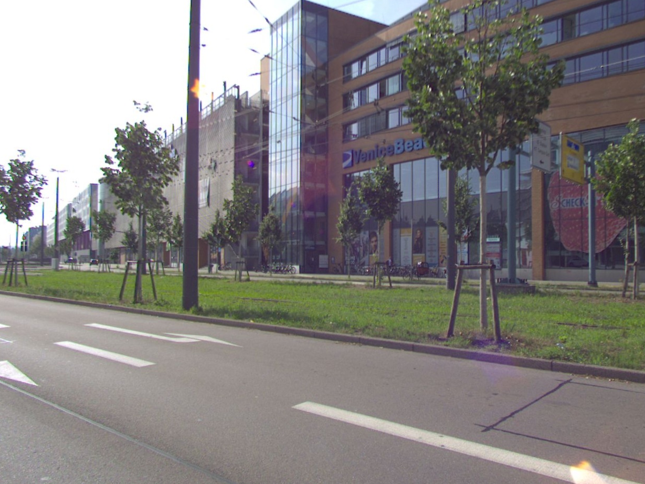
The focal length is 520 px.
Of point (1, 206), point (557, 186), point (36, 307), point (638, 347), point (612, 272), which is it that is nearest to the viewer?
point (638, 347)

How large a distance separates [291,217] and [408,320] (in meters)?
46.6

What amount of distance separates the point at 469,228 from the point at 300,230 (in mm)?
27868

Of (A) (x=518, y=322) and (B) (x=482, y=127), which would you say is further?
(A) (x=518, y=322)

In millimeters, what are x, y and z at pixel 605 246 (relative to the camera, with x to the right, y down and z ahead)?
(19287, 307, 35231)

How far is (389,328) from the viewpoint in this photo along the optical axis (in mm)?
9899

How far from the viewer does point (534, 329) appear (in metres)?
10.4

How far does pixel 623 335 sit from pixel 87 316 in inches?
481

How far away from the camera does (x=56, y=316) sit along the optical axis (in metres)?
13.4

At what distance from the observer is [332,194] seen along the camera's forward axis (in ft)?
189

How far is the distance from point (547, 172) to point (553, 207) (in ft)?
51.8

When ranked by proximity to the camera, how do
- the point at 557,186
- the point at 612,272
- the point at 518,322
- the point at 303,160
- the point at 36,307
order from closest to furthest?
the point at 518,322, the point at 36,307, the point at 612,272, the point at 557,186, the point at 303,160

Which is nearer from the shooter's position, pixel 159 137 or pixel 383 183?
pixel 159 137

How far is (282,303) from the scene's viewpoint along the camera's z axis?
61.7ft

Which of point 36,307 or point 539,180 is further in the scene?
point 539,180

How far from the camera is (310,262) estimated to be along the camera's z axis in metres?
61.5

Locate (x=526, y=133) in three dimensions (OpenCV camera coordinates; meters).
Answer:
(3.19, -1.65, 8.11)

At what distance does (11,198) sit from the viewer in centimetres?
2414

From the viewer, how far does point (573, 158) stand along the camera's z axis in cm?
2624

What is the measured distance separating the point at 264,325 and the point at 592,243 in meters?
25.6

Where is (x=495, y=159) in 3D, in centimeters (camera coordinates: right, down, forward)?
(277, -128, 831)

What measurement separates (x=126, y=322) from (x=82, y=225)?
2031 inches

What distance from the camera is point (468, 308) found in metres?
16.7
